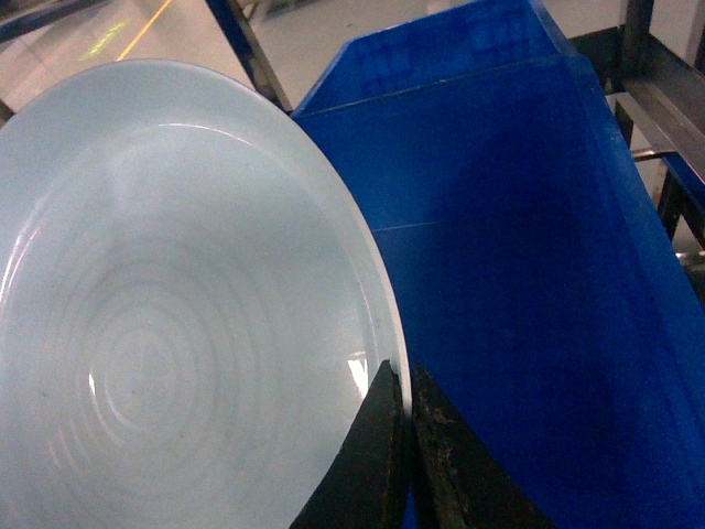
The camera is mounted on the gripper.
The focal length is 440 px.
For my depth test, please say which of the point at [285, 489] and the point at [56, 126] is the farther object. The point at [56, 126]
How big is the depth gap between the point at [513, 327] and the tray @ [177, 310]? 25.8 cm
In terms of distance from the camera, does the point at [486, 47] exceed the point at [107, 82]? Yes
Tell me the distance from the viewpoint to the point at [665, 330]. 18.3 cm
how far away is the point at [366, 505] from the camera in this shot 6.1 cm
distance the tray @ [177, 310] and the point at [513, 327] 32.4 cm
